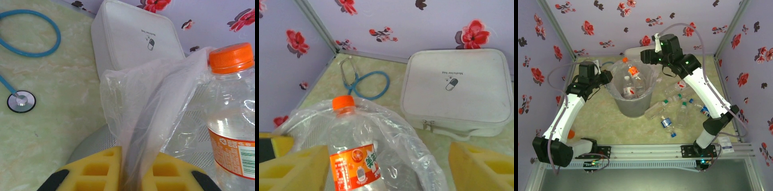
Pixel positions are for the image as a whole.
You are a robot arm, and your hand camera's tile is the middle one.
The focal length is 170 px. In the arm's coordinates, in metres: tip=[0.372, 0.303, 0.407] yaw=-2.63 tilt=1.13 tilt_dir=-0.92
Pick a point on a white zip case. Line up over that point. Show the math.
White zip case: at (458, 90)
Spot straight below the gripper: (421, 185)
Offset right in the picture ≈ 0.096 m
Offset up in the picture ≈ 0.225 m
Picture right, in the arm's axes = (cos(yaw), sin(yaw)) = (cos(-2.63), sin(-2.63)) = (-0.872, -0.490)
Picture up, in the arm's axes = (-sin(yaw), cos(yaw)) = (0.490, -0.872)
Move = offset right · picture right + offset up · picture up = 0.096 · (-0.872, -0.490) + 0.225 · (0.490, -0.872) = (0.027, -0.243) m
Target = tip + move = (0.372, 0.303) + (0.027, -0.243) = (0.399, 0.060) m
Distance to move = √(0.027² + (-0.243)²) = 0.244 m
Already lined up (within 0.02 m)? 0.244 ≥ 0.02, so no
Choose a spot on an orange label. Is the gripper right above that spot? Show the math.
Orange label: at (353, 164)
Spot straight below the gripper: (421, 185)
Offset right in the picture ≈ -0.071 m
Offset up in the picture ≈ 0.021 m
Picture right, in the arm's axes = (cos(yaw), sin(yaw)) = (cos(-2.63), sin(-2.63)) = (-0.872, -0.490)
Picture up, in the arm's axes = (-sin(yaw), cos(yaw)) = (0.490, -0.872)
Move = offset right · picture right + offset up · picture up = -0.071 · (-0.872, -0.490) + 0.021 · (0.490, -0.872) = (0.072, 0.016) m
Target = tip + move = (0.372, 0.303) + (0.072, 0.016) = (0.444, 0.319) m
Distance to move = √(0.072² + 0.016²) = 0.074 m
Lined up (within 0.02 m)? 0.074 ≥ 0.02, so no
